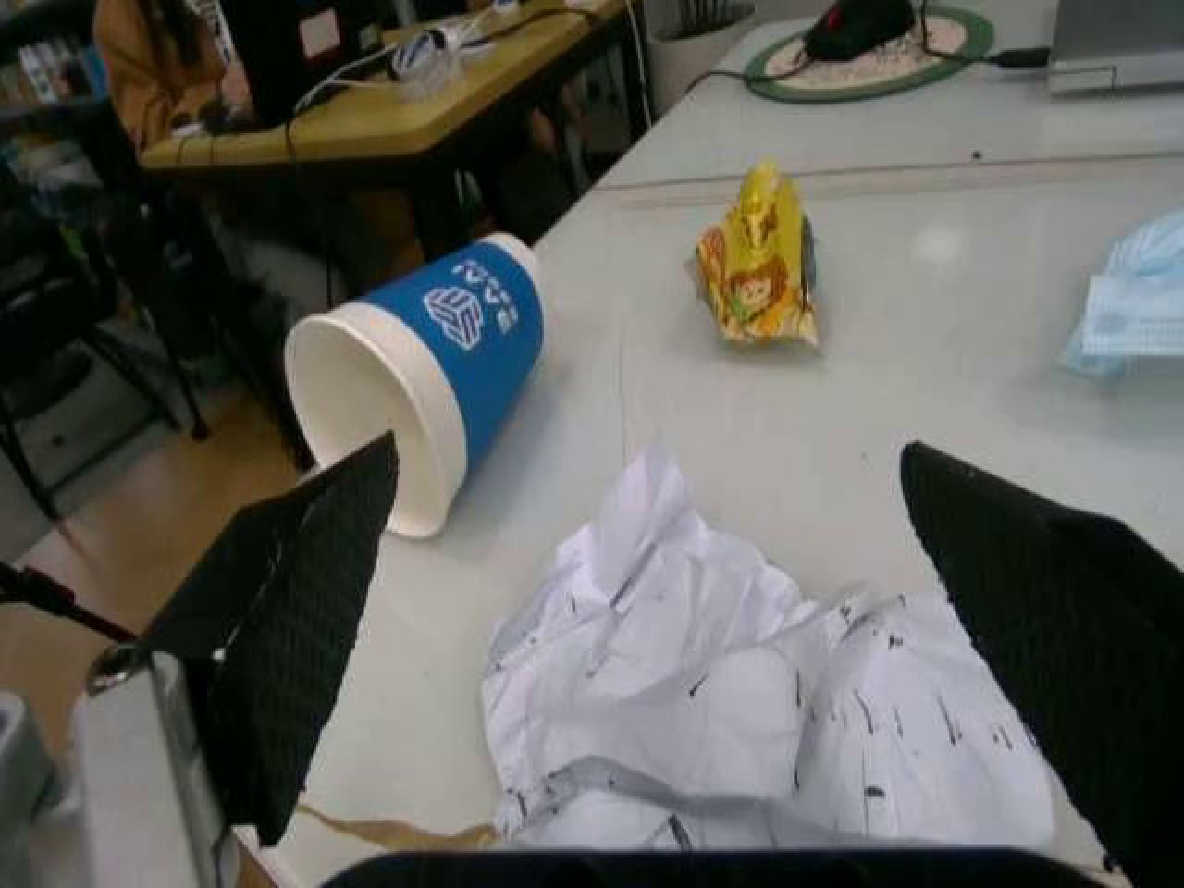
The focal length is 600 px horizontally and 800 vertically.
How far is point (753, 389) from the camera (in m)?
0.268
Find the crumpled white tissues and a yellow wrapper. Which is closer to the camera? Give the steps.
Crumpled white tissues: at (722, 687), depth ≈ 16.6 cm
Yellow wrapper: at (757, 259), depth ≈ 30.7 cm
Depths: 16.6 < 30.7
Answer: crumpled white tissues
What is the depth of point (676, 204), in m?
0.419
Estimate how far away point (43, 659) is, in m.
1.506
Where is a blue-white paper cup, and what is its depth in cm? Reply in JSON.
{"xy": [426, 380], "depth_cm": 23.7}
